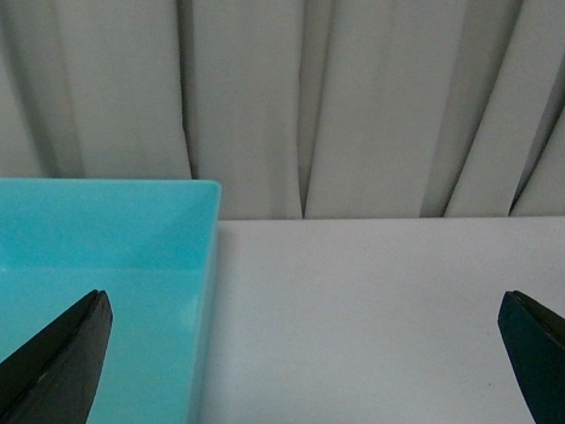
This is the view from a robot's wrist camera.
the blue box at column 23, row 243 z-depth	45.7 centimetres
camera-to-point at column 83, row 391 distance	8.7 centimetres
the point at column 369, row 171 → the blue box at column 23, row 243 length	36.2 centimetres
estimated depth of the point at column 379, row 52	44.6 centimetres
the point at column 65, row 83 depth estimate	45.9 centimetres
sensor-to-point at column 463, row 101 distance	50.7 centimetres
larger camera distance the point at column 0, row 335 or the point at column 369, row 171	the point at column 369, row 171
